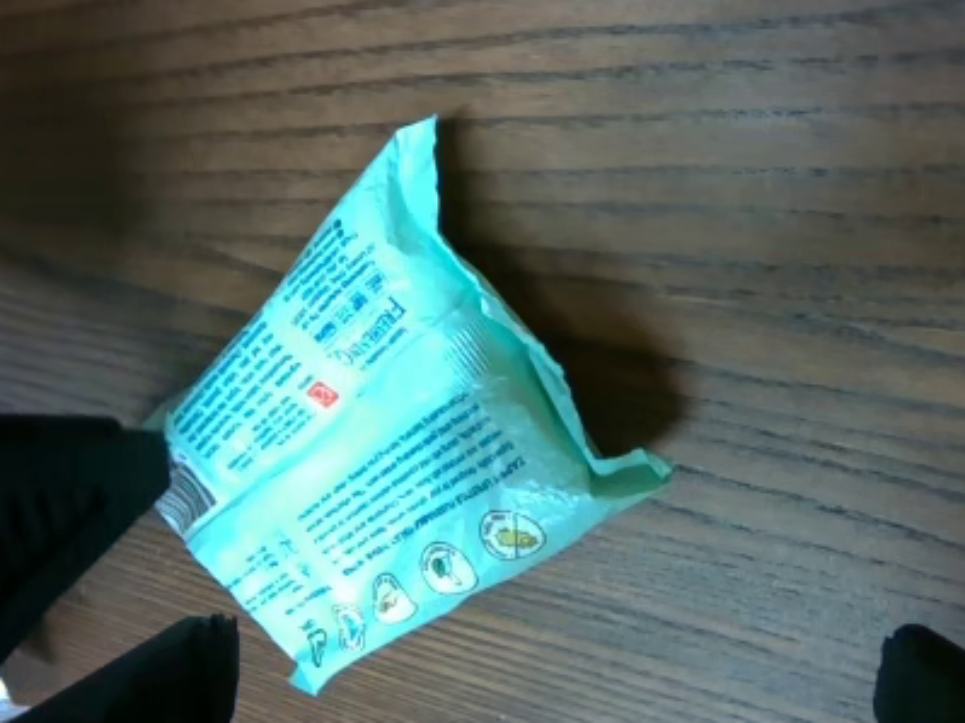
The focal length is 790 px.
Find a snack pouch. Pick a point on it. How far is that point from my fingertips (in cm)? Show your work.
Where the fingertips would meet: pixel (560, 661), depth: about 9.5 cm
Snack pouch: pixel (388, 470), depth: about 15.2 cm
Forward = object depth - fingertip depth = 15.2 - 9.5 = 5.7 cm
Right of the fingertips: about -3.3 cm
Down from the fingertips: about -1.6 cm
Total distance = sqrt(forward^2 + right^2 + down^2) = sqrt(5.7^2 + (-3.3)^2 + (-1.6)^2) = 6.8 cm
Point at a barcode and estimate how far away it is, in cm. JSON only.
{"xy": [185, 501], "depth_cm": 18.1}
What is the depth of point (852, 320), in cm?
13.5
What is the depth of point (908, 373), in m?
0.135
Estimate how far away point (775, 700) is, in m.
0.170
